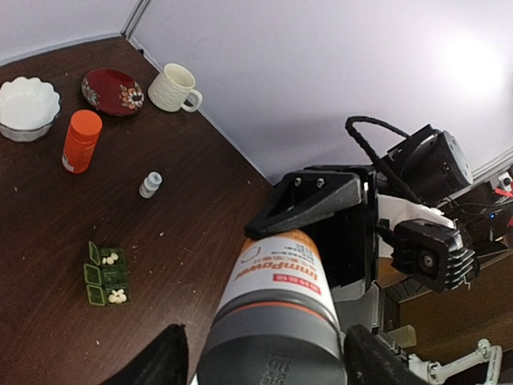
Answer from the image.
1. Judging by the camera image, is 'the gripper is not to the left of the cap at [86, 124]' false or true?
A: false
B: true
B: true
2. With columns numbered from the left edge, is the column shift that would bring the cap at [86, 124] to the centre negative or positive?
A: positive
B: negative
A: positive
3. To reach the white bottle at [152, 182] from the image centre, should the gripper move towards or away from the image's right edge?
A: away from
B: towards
A: away from
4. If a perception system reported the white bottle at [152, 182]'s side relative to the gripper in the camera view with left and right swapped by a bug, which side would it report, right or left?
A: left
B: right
B: right
